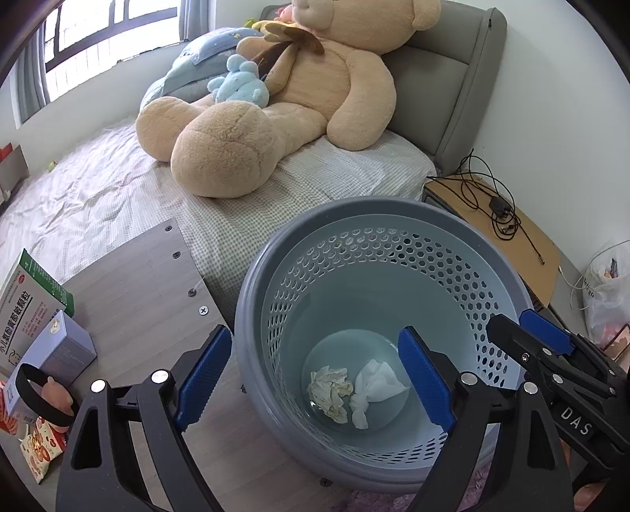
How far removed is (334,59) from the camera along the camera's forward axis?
51.7 cm

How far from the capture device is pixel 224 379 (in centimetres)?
14.7

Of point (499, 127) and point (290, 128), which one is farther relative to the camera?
point (499, 127)

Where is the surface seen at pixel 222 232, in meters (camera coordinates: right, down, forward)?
(-0.155, -0.053, 0.378)

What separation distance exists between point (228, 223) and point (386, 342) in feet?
1.125

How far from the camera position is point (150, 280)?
0.189 meters

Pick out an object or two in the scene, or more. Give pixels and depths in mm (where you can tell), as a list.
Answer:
- grey-blue perforated waste basket [252, 284]: 167 mm
- yellowish crumpled paper [331, 392]: 322 mm
- white crumpled tissue [374, 388]: 337 mm
- big teddy bear [295, 99]: 601 mm
- wooden board [130, 284]: 184 mm
- green-and-white medicine box [32, 299]

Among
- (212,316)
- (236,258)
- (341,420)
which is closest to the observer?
(212,316)

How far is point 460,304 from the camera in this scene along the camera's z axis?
257 millimetres

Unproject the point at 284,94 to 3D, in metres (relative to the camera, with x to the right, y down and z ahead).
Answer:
(-0.096, -0.515, 0.599)

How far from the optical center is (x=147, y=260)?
0.202 metres

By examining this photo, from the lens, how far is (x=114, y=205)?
1.339ft

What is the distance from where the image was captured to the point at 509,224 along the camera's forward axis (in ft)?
1.818

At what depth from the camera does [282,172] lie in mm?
512

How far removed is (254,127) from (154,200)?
0.914ft

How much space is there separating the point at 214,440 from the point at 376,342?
0.331 m

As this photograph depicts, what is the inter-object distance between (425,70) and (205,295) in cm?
84.3

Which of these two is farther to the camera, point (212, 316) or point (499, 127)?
point (499, 127)
